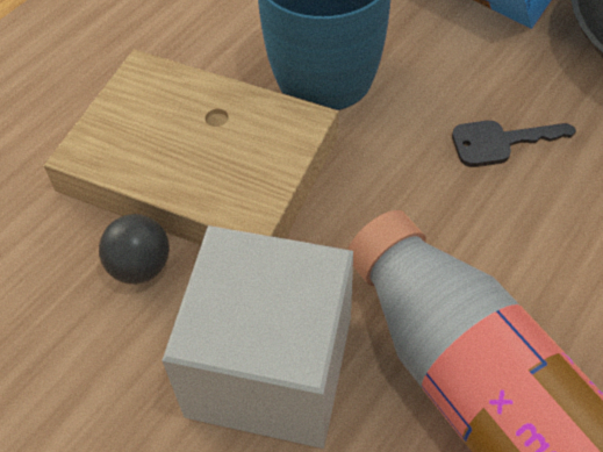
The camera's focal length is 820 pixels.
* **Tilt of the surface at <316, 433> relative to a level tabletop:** 90°
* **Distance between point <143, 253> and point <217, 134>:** 7.1cm
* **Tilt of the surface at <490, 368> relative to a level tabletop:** 22°
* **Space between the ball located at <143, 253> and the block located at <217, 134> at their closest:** 0.5cm
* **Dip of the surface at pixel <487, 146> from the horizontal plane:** 0°
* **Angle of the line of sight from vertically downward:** 33°
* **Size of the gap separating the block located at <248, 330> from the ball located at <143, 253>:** 2.5cm
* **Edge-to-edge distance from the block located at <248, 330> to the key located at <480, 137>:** 9.6cm
